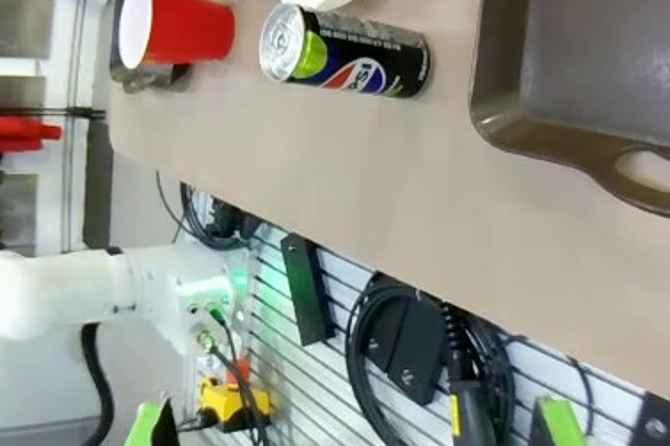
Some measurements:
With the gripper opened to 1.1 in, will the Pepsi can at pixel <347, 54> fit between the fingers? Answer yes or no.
no
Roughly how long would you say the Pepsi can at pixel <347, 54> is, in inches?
4.8 in
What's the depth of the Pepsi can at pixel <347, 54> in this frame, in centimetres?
40.6 cm
